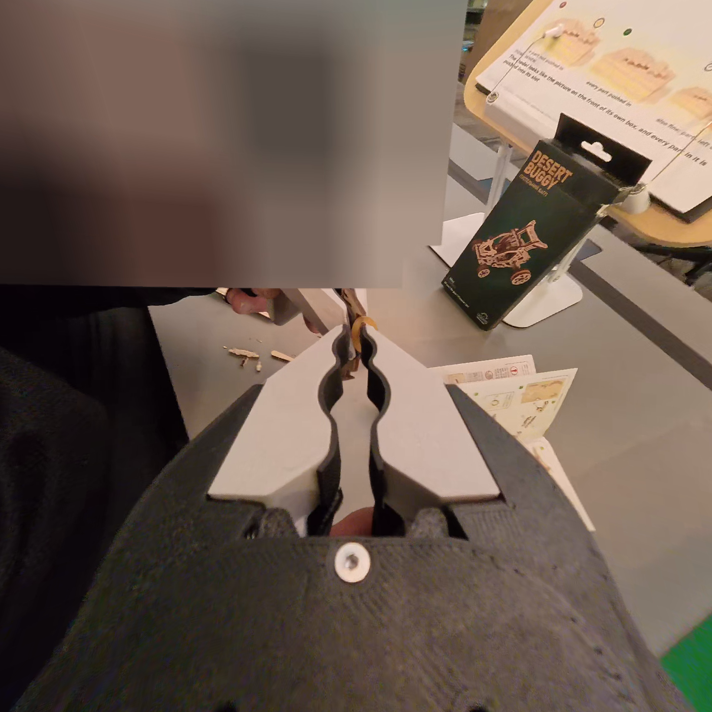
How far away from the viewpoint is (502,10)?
2.458 meters

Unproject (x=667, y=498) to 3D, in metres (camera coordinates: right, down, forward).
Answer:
(0.309, 0.141, 0.296)

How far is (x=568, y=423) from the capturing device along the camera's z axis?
32.9 centimetres

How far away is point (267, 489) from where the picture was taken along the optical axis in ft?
0.211

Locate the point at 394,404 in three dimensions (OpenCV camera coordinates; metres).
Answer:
(0.011, 0.014, 0.088)

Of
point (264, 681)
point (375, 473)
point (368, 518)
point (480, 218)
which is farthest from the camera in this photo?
point (480, 218)

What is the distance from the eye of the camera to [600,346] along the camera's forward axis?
1.302 feet

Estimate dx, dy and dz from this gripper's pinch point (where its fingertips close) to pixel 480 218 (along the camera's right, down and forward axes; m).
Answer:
(0.218, -0.226, 0.370)

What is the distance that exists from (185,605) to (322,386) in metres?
0.058

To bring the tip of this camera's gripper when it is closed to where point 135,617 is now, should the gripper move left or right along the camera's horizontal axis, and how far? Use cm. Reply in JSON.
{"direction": "left", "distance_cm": 3.3}

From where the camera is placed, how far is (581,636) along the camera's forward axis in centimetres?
4.2

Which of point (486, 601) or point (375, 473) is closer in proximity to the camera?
point (486, 601)

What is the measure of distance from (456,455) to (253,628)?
51 millimetres

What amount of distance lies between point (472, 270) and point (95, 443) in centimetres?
42.3

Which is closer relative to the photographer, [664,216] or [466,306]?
[664,216]

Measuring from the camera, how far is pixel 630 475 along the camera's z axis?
304mm

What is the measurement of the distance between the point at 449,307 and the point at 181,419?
1.116 feet

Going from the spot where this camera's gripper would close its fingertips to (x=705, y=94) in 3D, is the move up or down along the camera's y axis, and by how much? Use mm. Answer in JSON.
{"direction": "up", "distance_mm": 210}

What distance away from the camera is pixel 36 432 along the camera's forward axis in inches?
7.94

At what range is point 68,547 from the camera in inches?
8.55

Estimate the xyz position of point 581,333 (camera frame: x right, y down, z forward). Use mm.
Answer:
(306, -31, 405)

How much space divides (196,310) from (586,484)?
456 mm

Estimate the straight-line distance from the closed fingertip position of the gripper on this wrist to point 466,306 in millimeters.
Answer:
283

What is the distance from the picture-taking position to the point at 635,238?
1691 mm

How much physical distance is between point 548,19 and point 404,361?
485 mm

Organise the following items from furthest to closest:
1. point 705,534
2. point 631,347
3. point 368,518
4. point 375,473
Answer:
point 631,347
point 705,534
point 368,518
point 375,473

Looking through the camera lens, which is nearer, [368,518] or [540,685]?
[540,685]
